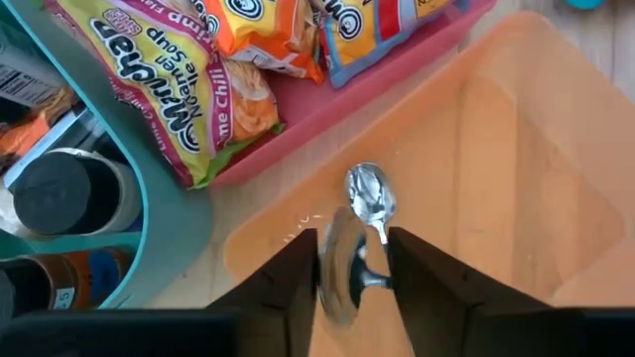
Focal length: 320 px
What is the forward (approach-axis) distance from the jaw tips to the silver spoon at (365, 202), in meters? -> The silver spoon at (365, 202) is 0.124 m ahead.
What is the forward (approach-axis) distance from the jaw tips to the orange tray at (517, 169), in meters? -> The orange tray at (517, 169) is 0.136 m ahead.
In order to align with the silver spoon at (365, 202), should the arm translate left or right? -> Should be right.
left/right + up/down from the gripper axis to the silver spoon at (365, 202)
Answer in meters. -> To line the gripper up with the silver spoon at (365, 202) in its own frame, it should move 0.023 m right and 0.041 m down.
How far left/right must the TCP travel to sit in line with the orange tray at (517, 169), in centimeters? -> 14.0 cm right to line up with the orange tray at (517, 169).
